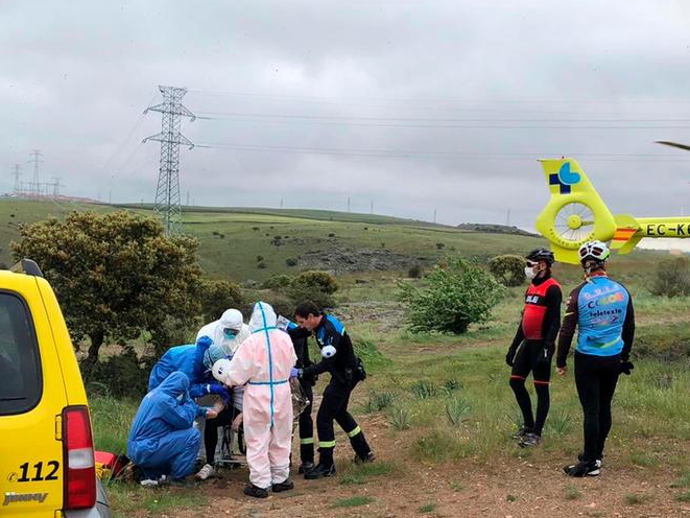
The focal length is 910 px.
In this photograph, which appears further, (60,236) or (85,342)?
(85,342)

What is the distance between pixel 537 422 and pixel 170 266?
28.7 ft

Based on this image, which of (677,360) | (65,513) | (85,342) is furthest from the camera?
(85,342)

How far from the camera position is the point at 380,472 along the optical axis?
8.71 m

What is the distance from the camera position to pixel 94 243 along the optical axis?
49.6 ft

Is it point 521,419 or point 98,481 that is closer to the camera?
point 98,481

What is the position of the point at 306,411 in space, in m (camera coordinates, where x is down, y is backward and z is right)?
(1.57, -9.21, -0.40)

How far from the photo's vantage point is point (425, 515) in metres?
7.21

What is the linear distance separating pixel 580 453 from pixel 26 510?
579 centimetres

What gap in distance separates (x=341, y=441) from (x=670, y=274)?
1090 inches

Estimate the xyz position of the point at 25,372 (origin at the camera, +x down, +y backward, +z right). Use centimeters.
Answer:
(49, -387, -139)

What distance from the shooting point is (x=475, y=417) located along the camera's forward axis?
1046 cm

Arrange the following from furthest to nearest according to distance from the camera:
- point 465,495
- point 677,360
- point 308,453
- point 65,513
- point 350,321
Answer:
point 350,321
point 677,360
point 308,453
point 465,495
point 65,513

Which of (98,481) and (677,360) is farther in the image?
(677,360)

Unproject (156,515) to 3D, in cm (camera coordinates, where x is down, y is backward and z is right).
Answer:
(215, -744, -158)

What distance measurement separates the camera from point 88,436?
12.7ft

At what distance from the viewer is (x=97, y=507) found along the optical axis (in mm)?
4039

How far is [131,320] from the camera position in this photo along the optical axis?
15601 millimetres

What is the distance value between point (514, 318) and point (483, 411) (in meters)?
18.7

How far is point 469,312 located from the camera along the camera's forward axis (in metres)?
24.4

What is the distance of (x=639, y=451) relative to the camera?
831cm

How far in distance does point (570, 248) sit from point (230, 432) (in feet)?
40.4

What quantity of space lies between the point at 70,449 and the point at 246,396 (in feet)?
14.7
